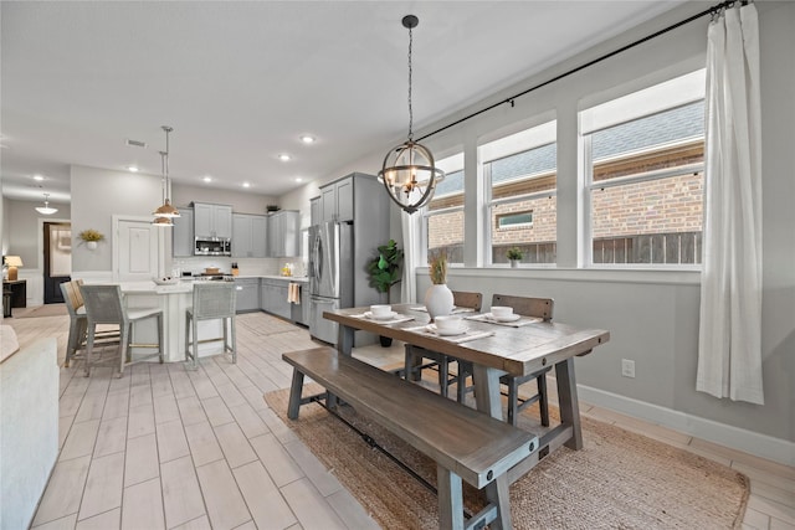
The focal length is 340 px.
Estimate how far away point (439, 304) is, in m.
2.27
